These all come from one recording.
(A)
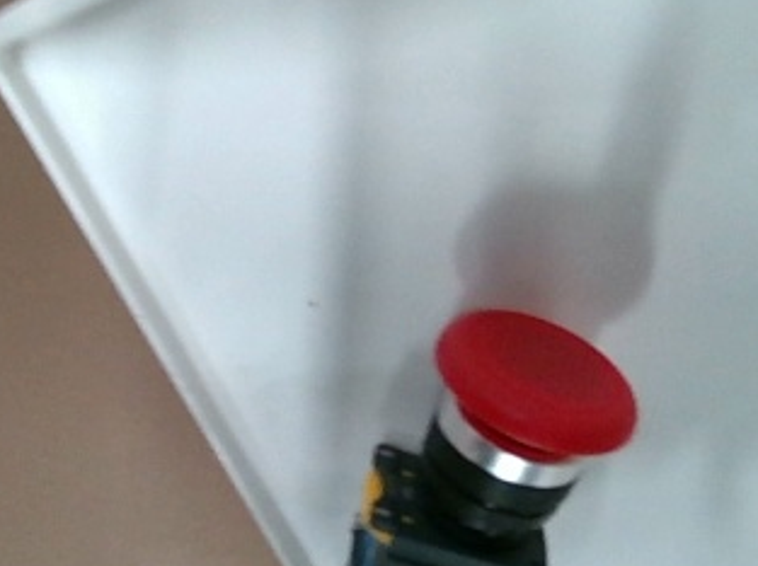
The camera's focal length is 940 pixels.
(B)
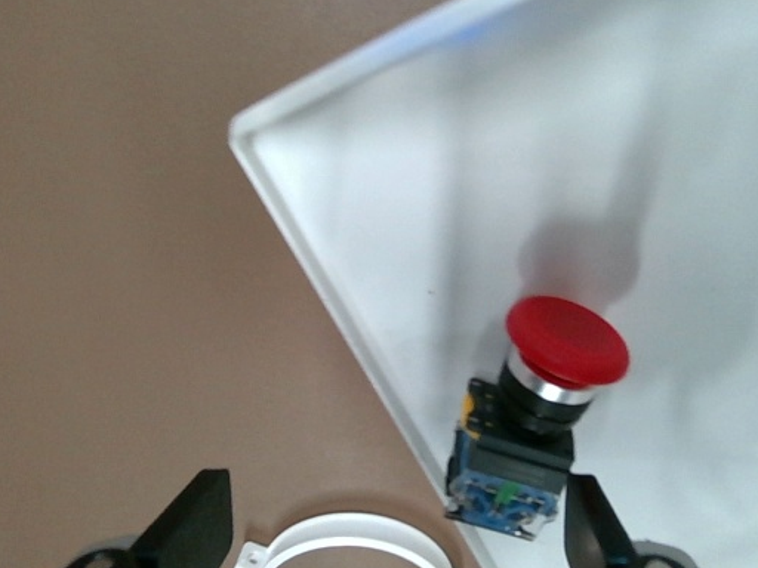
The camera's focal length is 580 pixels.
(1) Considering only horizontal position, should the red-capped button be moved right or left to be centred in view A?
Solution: left
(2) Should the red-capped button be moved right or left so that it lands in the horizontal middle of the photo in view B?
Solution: left
